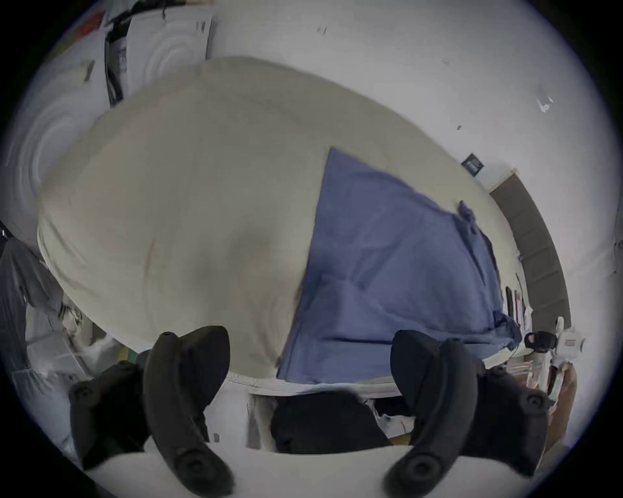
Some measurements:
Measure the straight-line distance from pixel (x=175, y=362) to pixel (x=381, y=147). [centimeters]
55.0 cm
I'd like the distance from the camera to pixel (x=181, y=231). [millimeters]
183 mm
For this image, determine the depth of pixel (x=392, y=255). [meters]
0.268 m
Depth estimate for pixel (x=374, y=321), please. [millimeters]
221 mm
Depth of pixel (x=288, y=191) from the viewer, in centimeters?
25.5 cm
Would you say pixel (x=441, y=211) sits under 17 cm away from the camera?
Nope
